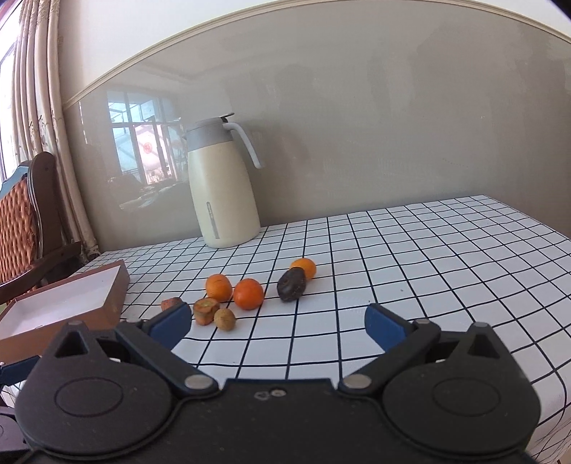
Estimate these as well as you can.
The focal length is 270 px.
The range from the camera to the spot at (477, 153) is 542 millimeters.
The depth of the spot at (387, 32) is 483 millimeters.
From the lens, the spot at (410, 331) is about 88 millimeters away.
In terms of distance to the camera, between the spot at (482, 219) and the spot at (257, 103) the larger belongs to the spot at (257, 103).
Judging by eye, the spot at (231, 41) is 538 millimeters from the camera.
The distance from the camera to the spot at (130, 331) is 74 millimeters.
